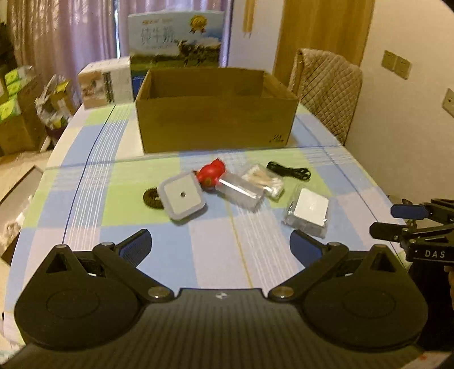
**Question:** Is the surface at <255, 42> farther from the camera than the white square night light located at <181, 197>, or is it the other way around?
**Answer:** the surface at <255, 42>

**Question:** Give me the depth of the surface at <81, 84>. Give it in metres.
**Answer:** 0.511 m

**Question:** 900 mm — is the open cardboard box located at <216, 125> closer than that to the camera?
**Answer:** yep

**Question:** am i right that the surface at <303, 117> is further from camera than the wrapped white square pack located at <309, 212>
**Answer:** yep

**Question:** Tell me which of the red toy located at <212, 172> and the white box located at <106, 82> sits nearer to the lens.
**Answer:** the red toy

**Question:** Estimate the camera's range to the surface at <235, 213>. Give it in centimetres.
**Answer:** 35.0 cm

